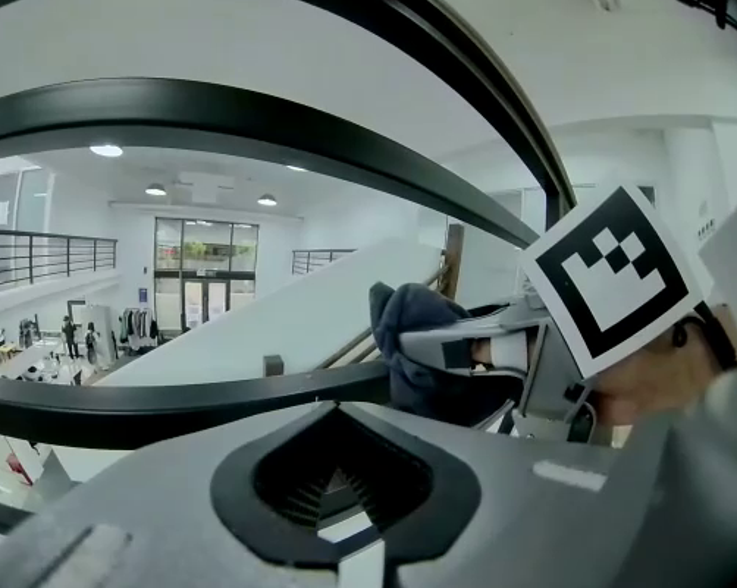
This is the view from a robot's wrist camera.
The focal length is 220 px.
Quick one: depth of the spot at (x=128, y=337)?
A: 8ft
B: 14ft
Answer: B
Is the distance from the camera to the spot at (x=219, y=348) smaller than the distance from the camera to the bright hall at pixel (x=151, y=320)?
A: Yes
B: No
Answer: A
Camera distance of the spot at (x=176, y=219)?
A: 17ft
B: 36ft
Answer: A
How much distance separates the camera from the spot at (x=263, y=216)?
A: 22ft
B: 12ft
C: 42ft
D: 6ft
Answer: A
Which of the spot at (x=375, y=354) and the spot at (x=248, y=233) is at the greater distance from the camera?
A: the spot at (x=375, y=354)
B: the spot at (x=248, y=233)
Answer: B
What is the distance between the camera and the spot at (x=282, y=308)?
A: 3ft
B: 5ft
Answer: B
